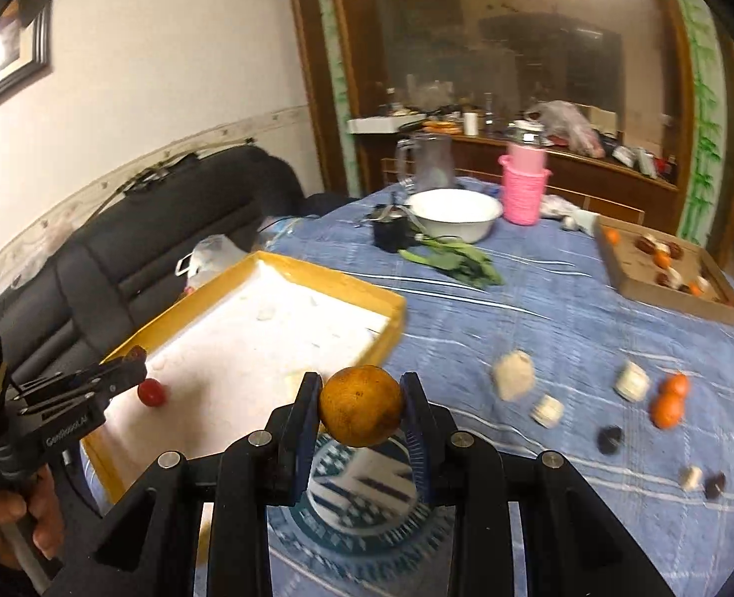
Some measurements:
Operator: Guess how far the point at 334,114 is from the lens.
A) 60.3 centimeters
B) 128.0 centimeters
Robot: B
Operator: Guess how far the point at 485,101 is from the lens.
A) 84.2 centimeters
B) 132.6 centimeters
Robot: A
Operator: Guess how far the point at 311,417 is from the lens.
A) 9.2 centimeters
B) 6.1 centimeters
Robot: A
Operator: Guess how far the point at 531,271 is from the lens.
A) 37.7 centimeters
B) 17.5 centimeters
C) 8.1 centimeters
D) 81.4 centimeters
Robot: A
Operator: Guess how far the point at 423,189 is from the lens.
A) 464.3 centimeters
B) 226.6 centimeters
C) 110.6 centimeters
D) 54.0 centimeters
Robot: D
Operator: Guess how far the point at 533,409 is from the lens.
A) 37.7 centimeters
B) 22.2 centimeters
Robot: B
